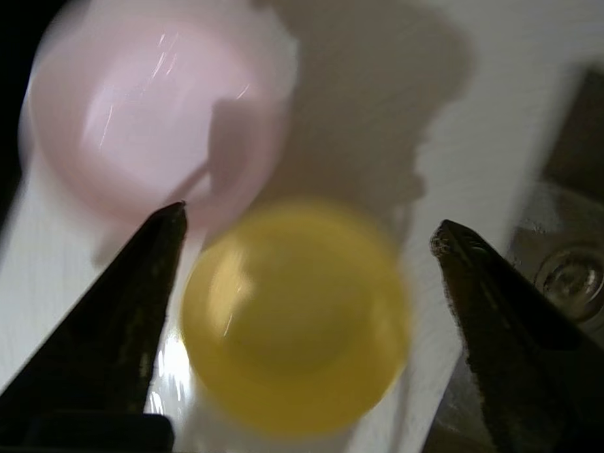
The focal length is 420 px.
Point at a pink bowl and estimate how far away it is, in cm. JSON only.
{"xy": [158, 93], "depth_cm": 26.3}
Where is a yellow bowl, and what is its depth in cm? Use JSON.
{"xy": [295, 315], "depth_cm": 27.1}
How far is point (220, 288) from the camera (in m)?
0.26
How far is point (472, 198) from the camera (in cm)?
28.4
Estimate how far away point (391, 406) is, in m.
0.29
